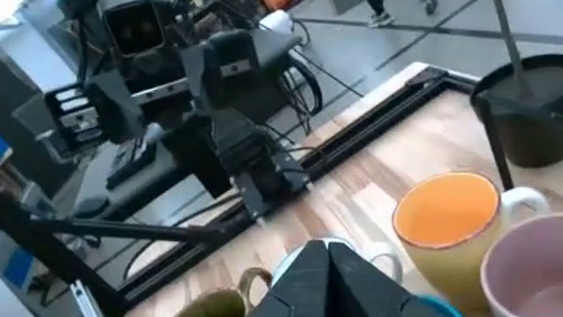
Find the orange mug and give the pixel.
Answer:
(452, 230)

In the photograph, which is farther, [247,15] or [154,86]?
[247,15]

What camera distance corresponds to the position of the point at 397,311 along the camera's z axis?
6.6cm

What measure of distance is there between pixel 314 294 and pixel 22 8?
5630 millimetres

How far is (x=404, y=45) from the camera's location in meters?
3.704

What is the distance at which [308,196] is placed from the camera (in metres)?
0.806

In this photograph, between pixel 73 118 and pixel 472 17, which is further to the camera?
pixel 472 17

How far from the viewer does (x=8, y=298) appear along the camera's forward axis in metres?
2.636

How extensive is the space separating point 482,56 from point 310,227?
8.905 feet

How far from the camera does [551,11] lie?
9.975 ft

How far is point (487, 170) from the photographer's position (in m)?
0.598

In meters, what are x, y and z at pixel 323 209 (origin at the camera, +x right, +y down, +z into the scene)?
(0.075, 0.091, 0.748)

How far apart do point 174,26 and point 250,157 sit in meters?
0.389

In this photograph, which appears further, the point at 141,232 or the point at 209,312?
the point at 141,232

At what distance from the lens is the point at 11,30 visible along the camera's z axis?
465.1 centimetres

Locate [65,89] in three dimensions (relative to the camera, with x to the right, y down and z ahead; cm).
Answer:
(-18.3, -5.8, 36.8)

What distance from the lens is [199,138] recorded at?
3.967 ft

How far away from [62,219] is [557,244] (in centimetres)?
73.3
